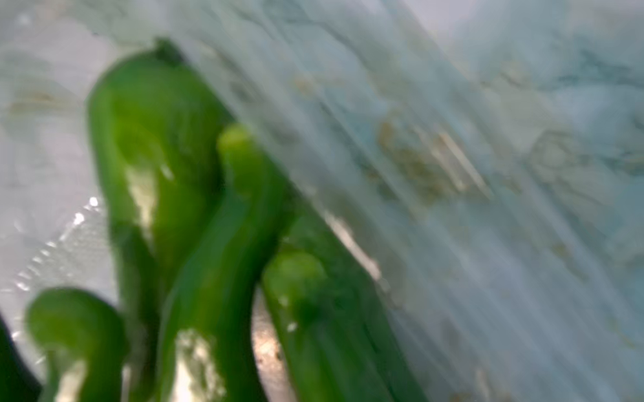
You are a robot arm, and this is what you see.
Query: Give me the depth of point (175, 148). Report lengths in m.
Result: 0.086m or so.
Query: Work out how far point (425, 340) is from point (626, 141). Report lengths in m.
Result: Around 0.060m, point to point.
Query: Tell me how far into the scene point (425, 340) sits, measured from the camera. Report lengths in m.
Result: 0.100m or so.
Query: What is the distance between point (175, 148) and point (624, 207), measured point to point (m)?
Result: About 0.089m apart.
